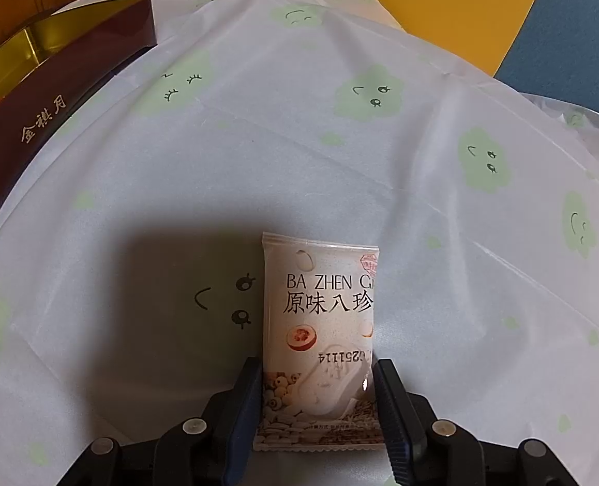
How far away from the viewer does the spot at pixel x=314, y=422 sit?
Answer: The camera is 0.095 m from the spot at pixel x=314, y=422.
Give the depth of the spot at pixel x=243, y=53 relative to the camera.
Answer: Its depth is about 0.206 m.
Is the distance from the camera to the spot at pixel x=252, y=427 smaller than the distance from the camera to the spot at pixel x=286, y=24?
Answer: Yes.
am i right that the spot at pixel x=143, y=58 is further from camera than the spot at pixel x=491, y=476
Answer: Yes.
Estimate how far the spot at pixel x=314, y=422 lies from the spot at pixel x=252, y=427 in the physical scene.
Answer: It's about 0.023 m.
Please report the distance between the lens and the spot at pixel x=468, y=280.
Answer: It's roughly 0.138 m from the lens.
